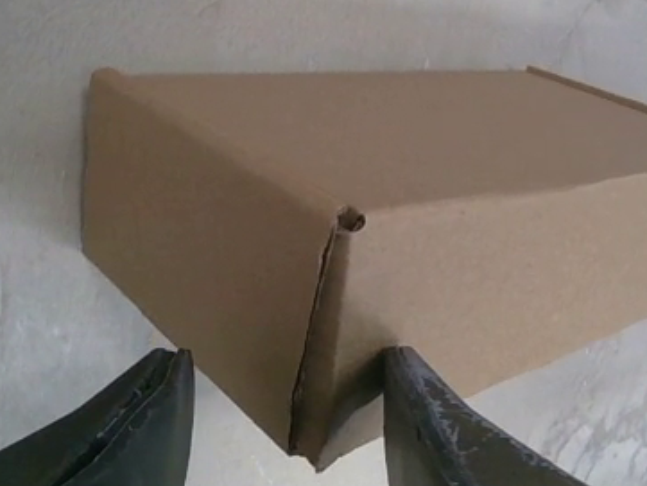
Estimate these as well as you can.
camera distance the point at <621, 452> minus the point at <339, 275>: 34 cm
nearest pick (the point at <542, 67>, the point at <301, 316>): the point at <301, 316>
the point at <585, 138> depth value: 21 cm
